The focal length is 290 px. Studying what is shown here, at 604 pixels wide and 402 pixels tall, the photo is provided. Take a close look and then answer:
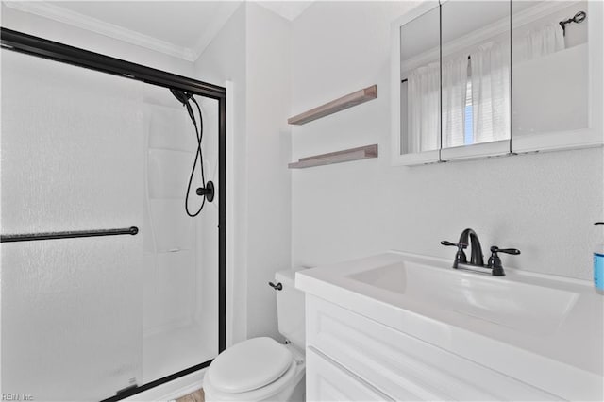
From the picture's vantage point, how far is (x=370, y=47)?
4.42 ft

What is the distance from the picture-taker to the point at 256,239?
167 cm

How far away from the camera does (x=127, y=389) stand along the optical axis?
1486 mm

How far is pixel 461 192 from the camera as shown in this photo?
1.04 m

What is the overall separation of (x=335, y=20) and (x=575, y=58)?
1114mm

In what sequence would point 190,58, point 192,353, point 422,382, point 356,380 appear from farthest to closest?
point 190,58
point 192,353
point 356,380
point 422,382

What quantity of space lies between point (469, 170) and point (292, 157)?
1086 millimetres

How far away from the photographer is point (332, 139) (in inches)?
61.2

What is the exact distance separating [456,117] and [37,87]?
6.09 ft

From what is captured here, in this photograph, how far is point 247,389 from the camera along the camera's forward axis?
1.08 m

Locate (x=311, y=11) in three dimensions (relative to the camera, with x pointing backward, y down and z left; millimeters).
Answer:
(-1692, -1117, -58)

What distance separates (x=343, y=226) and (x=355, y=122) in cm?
53

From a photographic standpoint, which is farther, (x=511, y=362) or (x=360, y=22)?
(x=360, y=22)

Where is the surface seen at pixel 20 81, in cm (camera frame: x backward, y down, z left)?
(-134, -56, 131)

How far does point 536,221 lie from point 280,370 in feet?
3.51

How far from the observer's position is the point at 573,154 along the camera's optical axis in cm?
79

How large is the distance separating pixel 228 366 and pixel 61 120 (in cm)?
142

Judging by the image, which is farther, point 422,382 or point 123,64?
point 123,64

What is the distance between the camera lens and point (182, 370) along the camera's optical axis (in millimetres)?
1636

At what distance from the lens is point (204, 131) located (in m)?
1.92

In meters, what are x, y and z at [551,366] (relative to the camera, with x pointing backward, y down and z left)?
(-0.43, 0.25, -0.37)

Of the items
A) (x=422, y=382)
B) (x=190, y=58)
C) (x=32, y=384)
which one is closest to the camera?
(x=422, y=382)
